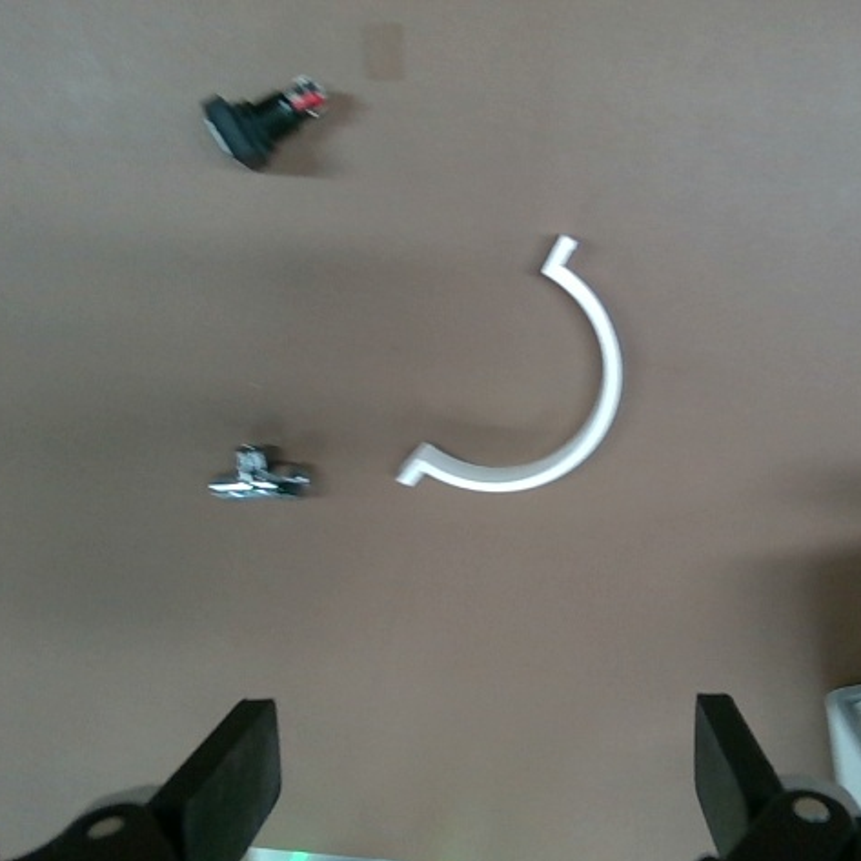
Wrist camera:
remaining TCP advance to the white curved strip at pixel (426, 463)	0.325 meters
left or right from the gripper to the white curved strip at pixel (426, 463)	Left
